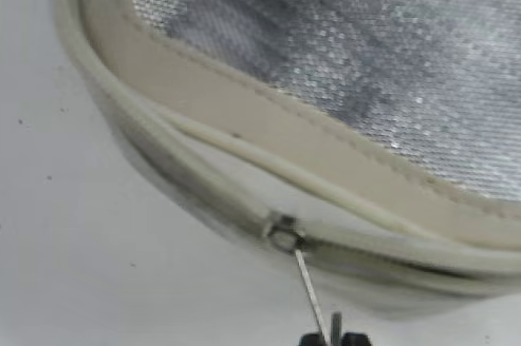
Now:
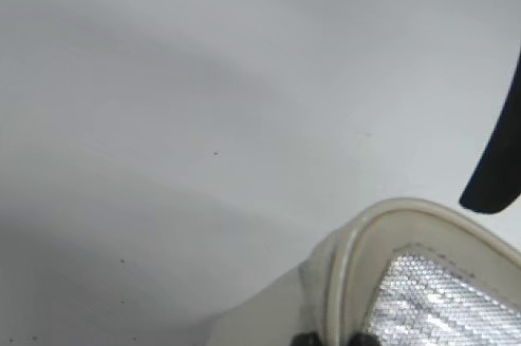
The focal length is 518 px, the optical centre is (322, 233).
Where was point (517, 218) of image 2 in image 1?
out of view
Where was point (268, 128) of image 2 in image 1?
out of view
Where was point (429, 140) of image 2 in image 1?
out of view
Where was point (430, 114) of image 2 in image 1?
out of view
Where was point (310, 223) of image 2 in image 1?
out of view
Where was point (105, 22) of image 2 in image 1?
out of view
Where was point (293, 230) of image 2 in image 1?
out of view
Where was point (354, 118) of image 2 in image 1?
out of view
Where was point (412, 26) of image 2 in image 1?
out of view
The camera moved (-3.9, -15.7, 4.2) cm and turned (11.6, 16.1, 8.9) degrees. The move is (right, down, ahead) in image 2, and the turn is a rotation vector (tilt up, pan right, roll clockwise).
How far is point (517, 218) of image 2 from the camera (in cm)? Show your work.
In image 1: out of view, so can't triangulate
Estimated depth ≈ 34.8 cm
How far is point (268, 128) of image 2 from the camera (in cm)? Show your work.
In image 1: out of view, so can't triangulate
Estimated depth ≈ 31.5 cm
